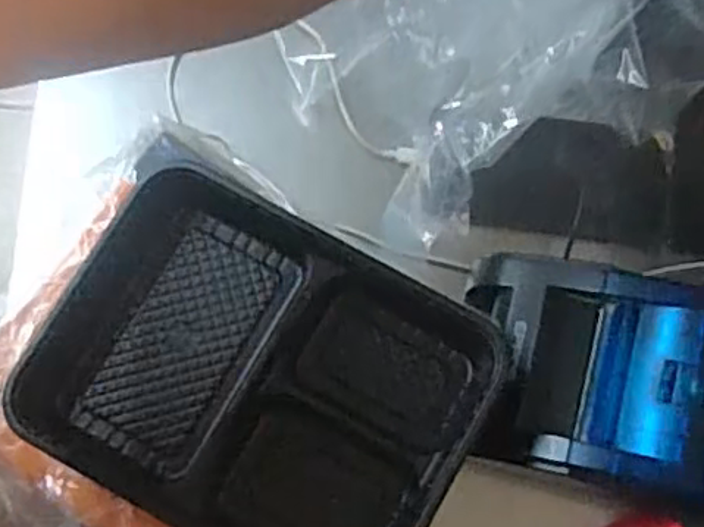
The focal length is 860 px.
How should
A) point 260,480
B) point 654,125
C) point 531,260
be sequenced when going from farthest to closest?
point 654,125 > point 531,260 > point 260,480

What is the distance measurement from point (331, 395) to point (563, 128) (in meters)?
0.279

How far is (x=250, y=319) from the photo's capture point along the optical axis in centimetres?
47.5

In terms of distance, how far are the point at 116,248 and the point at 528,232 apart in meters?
0.282

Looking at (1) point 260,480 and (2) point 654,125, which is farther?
(2) point 654,125

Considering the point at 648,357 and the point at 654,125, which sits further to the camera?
the point at 654,125

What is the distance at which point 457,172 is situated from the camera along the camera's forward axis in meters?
0.553

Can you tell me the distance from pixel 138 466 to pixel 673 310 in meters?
0.300

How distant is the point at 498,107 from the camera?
0.535 meters

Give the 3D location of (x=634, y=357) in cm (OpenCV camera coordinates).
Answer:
(15.9, 5.3, 47.6)

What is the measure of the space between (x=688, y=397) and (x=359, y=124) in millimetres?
285

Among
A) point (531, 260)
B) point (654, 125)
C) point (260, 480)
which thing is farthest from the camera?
point (654, 125)

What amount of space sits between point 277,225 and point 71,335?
0.129 meters

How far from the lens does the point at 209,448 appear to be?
44.2 cm

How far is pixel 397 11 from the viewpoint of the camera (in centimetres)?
60.6

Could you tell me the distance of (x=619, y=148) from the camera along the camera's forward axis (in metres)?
0.601

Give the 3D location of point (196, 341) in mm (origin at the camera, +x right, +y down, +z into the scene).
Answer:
(-85, 43, 474)

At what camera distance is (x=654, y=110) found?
600mm

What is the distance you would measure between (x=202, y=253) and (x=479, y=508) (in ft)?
0.917

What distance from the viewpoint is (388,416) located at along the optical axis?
1.471ft

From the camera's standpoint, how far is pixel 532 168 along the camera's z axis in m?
0.613

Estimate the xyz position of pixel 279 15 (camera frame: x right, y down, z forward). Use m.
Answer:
(-0.027, -0.093, 0.334)

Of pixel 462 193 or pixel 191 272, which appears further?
pixel 462 193
